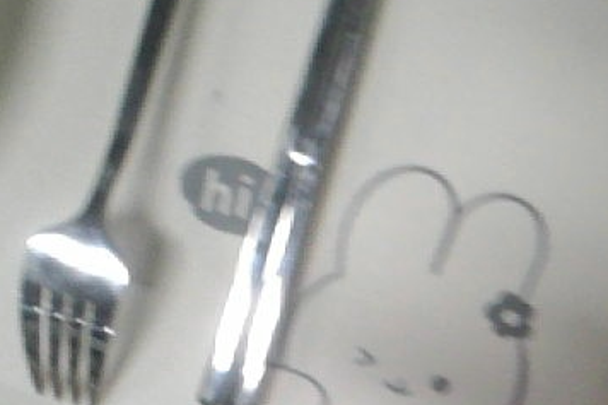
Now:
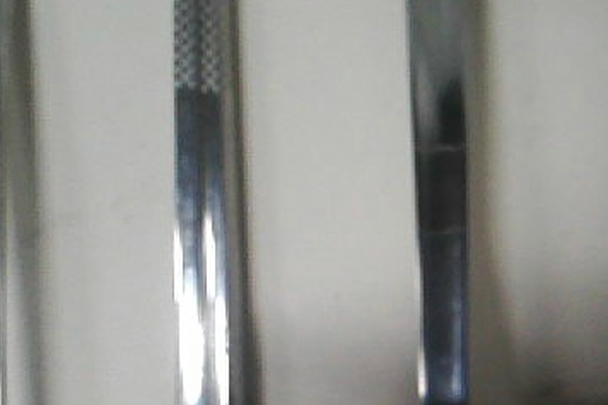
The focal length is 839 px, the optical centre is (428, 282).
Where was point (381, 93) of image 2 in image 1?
out of view
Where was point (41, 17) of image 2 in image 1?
out of view
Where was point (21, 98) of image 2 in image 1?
out of view
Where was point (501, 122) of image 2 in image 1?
out of view
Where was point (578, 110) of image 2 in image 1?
out of view
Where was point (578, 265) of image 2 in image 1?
out of view
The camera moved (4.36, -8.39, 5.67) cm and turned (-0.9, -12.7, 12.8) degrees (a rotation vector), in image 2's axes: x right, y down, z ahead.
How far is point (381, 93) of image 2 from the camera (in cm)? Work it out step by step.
Same point in image 1: out of view, so can't triangulate
Depth ≈ 12.3 cm
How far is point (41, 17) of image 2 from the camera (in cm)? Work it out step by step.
Same point in image 1: out of view, so can't triangulate
Depth ≈ 13.8 cm
